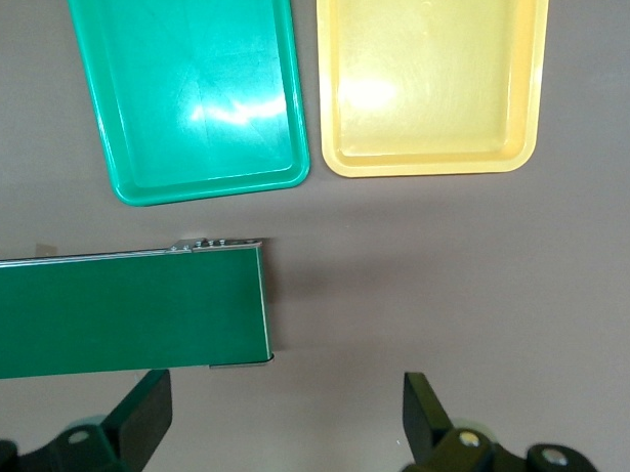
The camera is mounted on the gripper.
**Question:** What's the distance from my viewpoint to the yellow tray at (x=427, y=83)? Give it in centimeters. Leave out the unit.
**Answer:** 49.3

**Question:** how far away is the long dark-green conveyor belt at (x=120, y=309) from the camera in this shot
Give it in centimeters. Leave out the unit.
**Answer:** 48.7

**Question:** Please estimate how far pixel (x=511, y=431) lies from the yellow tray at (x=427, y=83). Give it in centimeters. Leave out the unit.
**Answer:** 53.2

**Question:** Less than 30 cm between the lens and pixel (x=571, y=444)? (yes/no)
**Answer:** no

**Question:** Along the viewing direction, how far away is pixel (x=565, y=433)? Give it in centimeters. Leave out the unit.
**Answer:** 60.6

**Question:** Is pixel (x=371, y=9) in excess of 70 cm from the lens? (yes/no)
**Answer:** no

